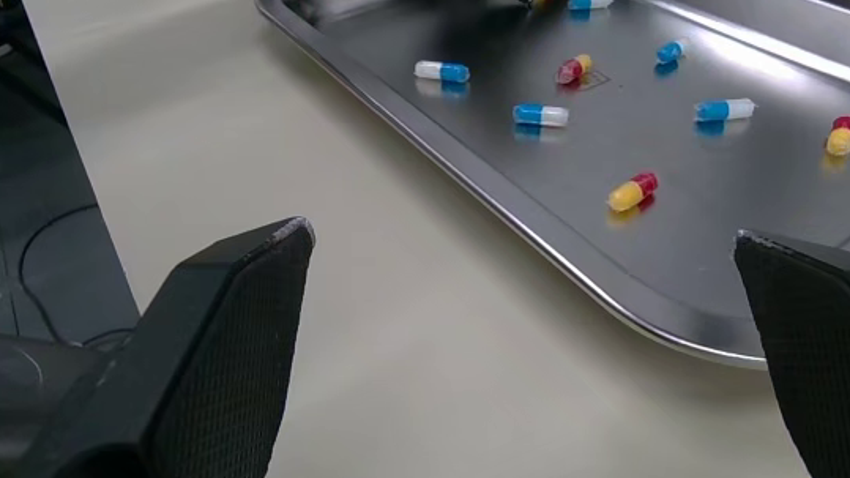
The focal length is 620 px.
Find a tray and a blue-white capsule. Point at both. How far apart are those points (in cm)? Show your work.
Tray: pixel (819, 57), depth: about 28.3 cm
Blue-white capsule: pixel (525, 112), depth: about 25.1 cm
Difference in the image plane: about 14.2 cm
Depth difference = 28.3 - 25.1 = 3.2 cm
Distance = sqrt(difference in the image plane^2 + depth difference^2) = sqrt(14.2^2 + 3.2^2) = 14.6 cm
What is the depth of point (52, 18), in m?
0.359
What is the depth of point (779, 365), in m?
0.089
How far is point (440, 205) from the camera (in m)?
0.219
